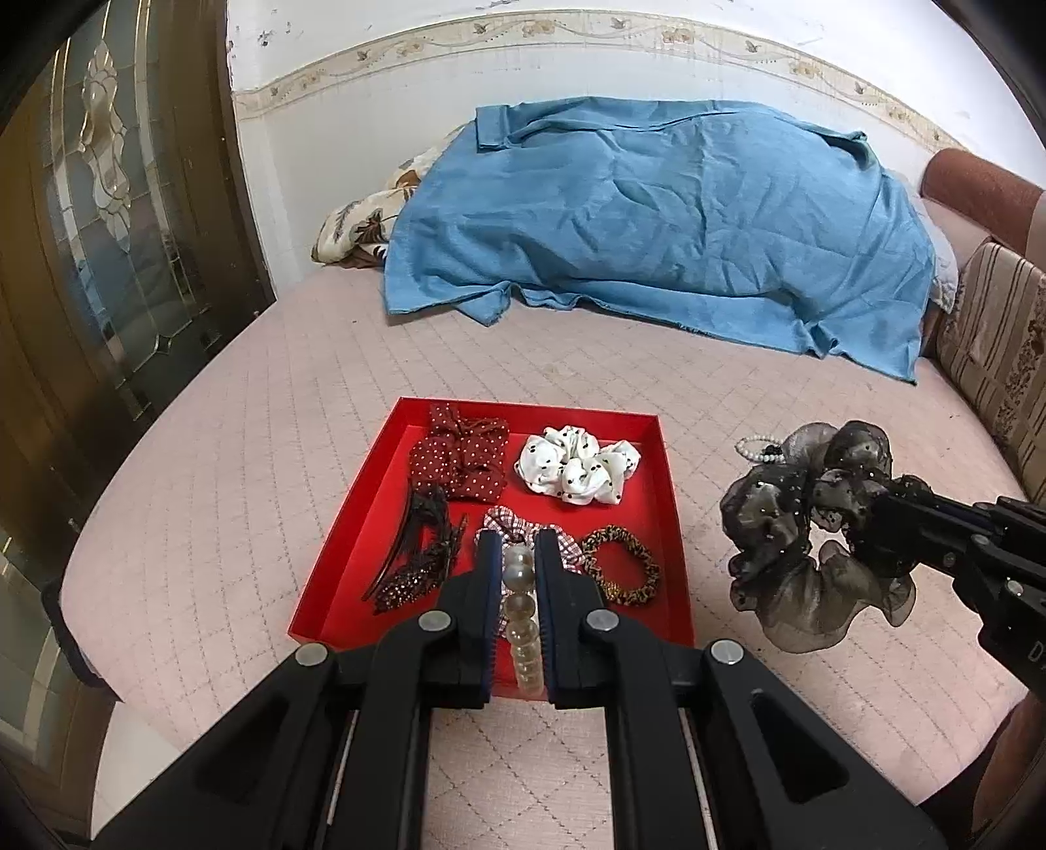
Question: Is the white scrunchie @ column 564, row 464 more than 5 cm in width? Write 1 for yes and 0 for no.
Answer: 1

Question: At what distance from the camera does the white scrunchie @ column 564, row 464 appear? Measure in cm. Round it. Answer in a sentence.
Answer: From the lens, the white scrunchie @ column 564, row 464 is about 30 cm away.

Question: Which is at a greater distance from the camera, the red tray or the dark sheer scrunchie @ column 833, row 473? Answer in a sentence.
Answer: Of the pair the red tray and the dark sheer scrunchie @ column 833, row 473, the one farther out is the red tray.

